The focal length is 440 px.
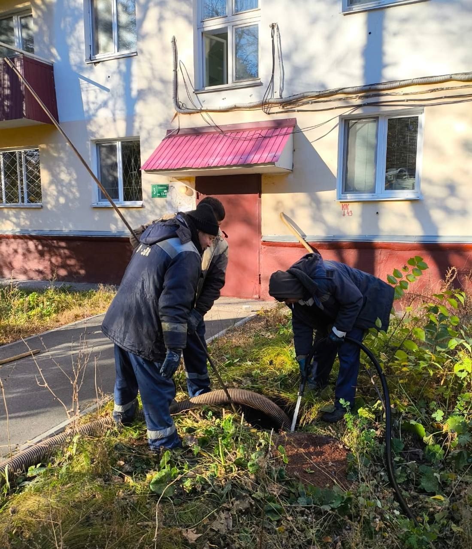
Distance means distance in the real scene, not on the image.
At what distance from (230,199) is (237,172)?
0.62 metres

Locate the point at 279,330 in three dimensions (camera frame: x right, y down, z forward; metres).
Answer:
(0.56, 0.72, 5.64)

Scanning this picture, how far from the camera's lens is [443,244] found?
6660 mm

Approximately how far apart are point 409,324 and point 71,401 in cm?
347

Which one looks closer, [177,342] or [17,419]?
[177,342]

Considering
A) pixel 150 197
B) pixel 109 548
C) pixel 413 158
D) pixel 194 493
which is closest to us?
pixel 109 548

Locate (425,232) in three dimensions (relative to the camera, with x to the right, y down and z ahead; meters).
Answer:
(2.92, -0.65, 6.80)

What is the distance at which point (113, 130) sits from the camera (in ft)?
30.0

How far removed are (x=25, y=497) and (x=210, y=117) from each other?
7.06 m

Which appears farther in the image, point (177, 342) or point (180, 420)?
point (180, 420)

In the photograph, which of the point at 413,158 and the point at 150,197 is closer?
the point at 413,158

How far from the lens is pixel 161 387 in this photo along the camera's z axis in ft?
9.73

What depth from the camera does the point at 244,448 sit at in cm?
296

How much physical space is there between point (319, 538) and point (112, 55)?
9329mm

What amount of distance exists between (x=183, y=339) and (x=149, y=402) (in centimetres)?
52

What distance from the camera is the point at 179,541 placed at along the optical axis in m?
2.21

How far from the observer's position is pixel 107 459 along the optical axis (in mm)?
2846

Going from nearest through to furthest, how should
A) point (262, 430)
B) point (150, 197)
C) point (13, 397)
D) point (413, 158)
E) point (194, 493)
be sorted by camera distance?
1. point (194, 493)
2. point (262, 430)
3. point (13, 397)
4. point (413, 158)
5. point (150, 197)

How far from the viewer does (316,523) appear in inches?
96.5

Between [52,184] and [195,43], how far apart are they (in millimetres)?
4492

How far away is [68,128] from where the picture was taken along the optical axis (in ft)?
31.9

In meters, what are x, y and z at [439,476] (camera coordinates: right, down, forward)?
(1.36, 1.35, 2.94)

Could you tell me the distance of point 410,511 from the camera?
8.48 feet
